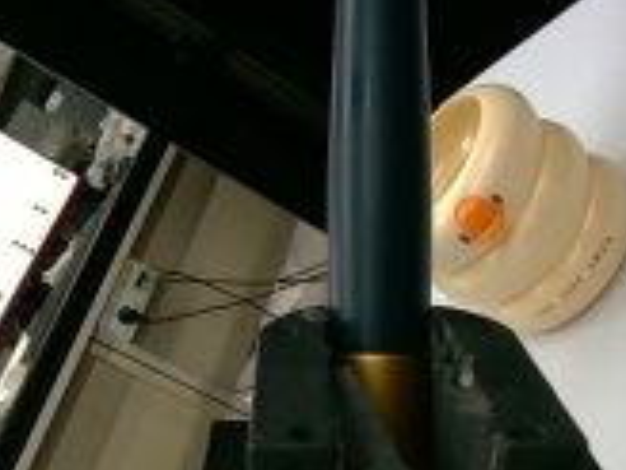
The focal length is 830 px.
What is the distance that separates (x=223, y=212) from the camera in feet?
5.50

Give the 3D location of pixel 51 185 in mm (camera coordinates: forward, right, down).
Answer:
(1716, -536, -98)

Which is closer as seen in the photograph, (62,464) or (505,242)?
(505,242)

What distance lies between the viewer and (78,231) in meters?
1.73

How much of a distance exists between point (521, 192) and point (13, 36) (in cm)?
101.5

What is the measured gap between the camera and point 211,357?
63.63 inches

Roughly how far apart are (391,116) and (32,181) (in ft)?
5.57

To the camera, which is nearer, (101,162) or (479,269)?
(479,269)

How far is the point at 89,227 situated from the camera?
1633 millimetres

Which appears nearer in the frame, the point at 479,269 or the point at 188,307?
the point at 479,269

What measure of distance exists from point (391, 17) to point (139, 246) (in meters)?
1.51

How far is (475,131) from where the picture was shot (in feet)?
1.36

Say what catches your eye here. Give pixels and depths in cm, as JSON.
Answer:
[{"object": "dark blue handle", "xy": [379, 93], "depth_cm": 11.2}]

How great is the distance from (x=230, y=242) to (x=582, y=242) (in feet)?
4.32

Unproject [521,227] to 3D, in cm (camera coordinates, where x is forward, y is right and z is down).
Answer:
(38.1, 9.5, -0.3)

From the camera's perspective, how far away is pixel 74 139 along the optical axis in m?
3.28

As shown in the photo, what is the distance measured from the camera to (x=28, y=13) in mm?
1222

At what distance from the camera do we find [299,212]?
4.771ft
